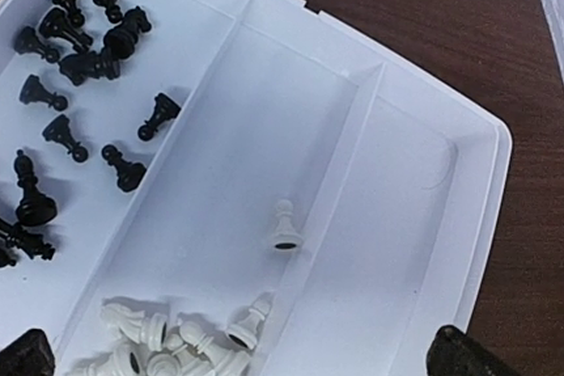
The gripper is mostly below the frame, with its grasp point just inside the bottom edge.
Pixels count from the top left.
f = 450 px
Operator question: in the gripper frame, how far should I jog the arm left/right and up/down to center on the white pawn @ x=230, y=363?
Left by 0.2 inches, then down by 3.1 inches
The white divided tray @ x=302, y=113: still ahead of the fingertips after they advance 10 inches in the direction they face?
No
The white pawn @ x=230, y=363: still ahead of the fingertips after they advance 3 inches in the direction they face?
No
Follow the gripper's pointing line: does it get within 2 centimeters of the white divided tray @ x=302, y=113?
No
